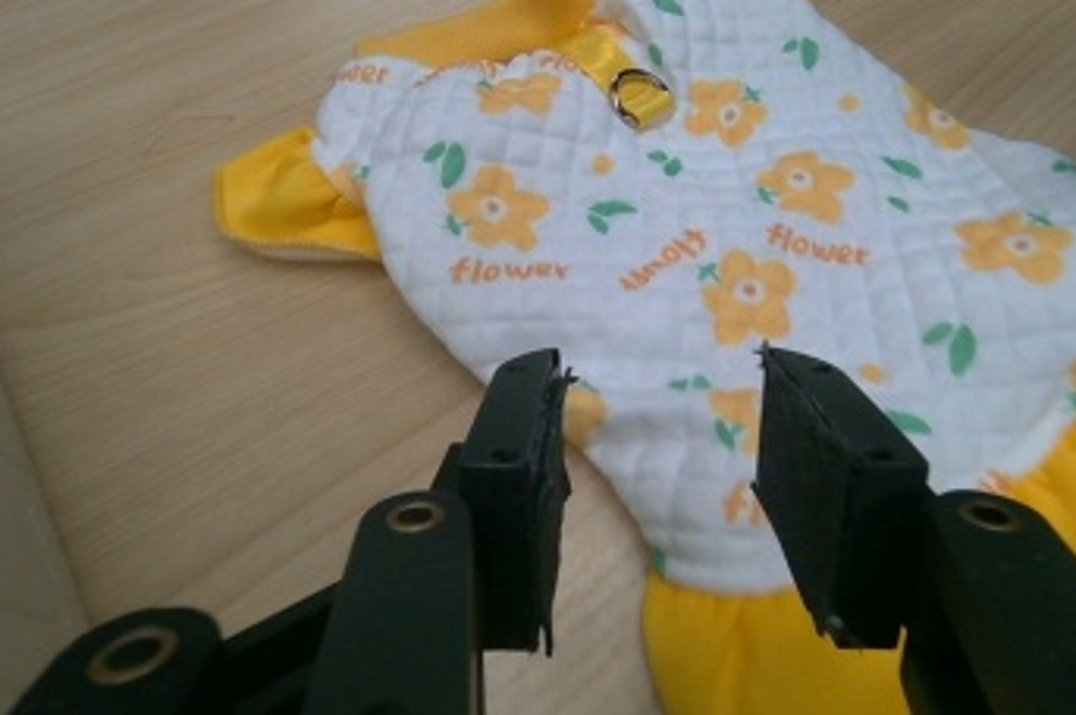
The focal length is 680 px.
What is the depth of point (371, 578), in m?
0.06
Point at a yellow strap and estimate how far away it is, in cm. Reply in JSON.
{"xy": [641, 98], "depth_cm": 23.0}
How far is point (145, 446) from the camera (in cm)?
18.0
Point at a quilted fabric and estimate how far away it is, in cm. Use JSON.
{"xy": [817, 221], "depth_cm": 20.5}
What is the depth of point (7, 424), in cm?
17.2
